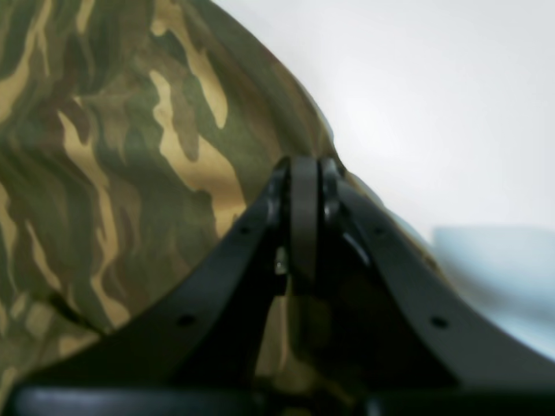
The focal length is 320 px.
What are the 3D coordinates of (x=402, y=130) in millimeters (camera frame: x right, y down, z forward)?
(46, -29, 113)

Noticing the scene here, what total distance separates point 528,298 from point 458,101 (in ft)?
0.237

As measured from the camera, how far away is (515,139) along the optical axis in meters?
0.099

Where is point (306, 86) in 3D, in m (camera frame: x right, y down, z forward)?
(0.012, -0.048, 0.126)

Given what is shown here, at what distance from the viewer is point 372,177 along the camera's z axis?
0.118 metres

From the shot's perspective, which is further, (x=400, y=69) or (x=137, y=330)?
(x=400, y=69)

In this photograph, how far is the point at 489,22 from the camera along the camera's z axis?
0.103 m

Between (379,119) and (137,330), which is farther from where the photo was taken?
(379,119)

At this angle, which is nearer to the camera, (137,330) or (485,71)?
(137,330)

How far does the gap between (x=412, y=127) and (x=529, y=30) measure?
4.9 centimetres

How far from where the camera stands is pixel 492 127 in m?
0.101

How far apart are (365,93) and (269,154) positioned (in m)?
0.044

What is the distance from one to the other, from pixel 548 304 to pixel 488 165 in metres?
0.051

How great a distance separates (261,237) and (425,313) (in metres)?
0.043

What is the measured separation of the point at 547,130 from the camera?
0.312ft

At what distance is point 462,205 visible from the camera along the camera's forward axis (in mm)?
106

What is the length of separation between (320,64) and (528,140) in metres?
0.080

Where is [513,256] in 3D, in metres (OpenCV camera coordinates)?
(0.081, 0.017, 0.100)

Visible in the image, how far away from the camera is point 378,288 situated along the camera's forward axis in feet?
0.225

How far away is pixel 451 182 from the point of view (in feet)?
0.349

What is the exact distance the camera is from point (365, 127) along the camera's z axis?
11.8 cm
